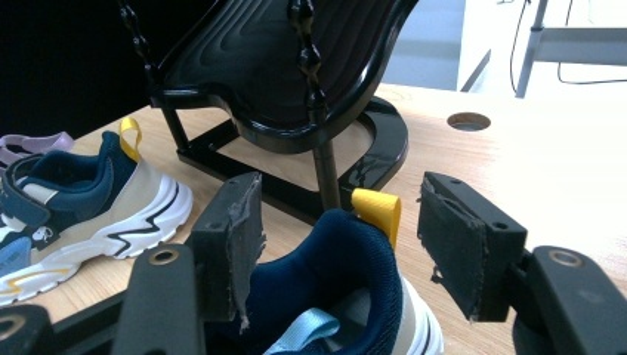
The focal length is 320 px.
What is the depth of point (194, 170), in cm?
40.3
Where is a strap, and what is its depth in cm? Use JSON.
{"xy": [314, 326], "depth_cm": 16.1}
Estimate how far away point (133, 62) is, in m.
0.638
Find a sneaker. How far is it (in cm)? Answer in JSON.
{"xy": [90, 206], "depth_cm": 26.0}
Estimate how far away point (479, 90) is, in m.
1.793
